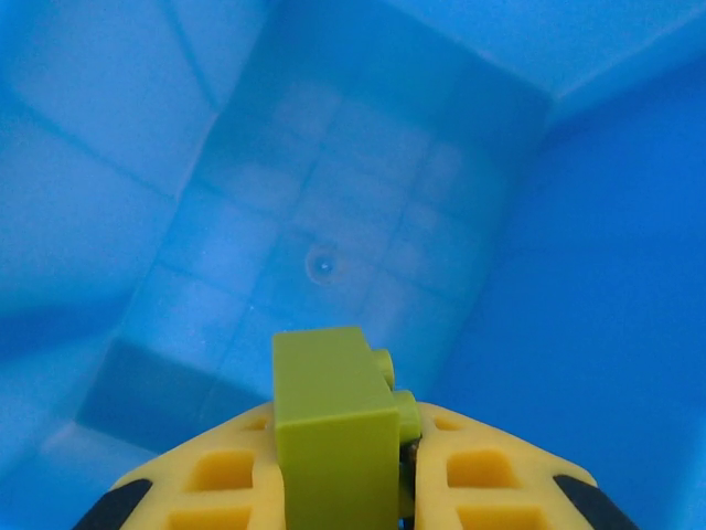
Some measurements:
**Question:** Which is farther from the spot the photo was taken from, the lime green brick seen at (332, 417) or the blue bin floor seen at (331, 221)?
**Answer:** The blue bin floor.

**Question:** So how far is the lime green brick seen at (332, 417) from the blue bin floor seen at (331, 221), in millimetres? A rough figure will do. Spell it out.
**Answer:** One hundred twenty-one millimetres.

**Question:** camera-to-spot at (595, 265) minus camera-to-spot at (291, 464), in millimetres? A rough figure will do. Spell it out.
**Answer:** Sixty millimetres.

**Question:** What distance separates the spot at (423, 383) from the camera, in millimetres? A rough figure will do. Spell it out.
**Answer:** One hundred eighty-one millimetres.

